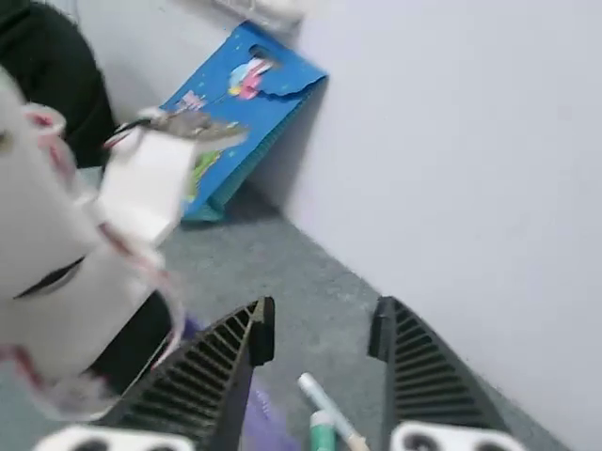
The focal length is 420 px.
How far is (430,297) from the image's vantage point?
0.497 metres

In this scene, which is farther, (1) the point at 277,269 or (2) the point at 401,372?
(1) the point at 277,269

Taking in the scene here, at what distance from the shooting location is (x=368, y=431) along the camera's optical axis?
0.371 metres

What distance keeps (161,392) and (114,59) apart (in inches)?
38.96

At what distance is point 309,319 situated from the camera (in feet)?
1.516

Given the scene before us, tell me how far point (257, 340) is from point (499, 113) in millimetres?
381

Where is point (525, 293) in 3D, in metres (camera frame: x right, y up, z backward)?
(0.212, -0.067, -0.419)

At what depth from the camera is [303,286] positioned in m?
0.504

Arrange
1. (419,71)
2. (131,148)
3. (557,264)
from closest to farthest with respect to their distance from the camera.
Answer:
1. (131,148)
2. (557,264)
3. (419,71)

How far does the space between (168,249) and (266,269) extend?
0.380 ft

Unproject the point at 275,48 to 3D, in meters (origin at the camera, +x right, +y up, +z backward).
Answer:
(-0.047, 0.239, -0.572)

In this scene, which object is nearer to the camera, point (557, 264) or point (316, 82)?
point (557, 264)

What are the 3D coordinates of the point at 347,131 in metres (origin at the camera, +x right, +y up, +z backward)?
(0.048, 0.121, -0.539)

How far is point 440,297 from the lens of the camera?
48.7cm

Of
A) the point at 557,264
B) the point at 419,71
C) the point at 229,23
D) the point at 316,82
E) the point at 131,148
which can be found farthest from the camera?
the point at 229,23

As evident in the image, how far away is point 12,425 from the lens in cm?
29.8

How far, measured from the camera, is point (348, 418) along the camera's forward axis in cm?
37.6

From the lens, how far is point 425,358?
0.096m

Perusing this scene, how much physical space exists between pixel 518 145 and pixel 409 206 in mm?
134

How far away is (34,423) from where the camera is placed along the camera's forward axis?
30.4 centimetres

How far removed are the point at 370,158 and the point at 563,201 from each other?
0.216 m

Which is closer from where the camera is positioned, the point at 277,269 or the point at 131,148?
the point at 131,148

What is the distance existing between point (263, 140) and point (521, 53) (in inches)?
11.80
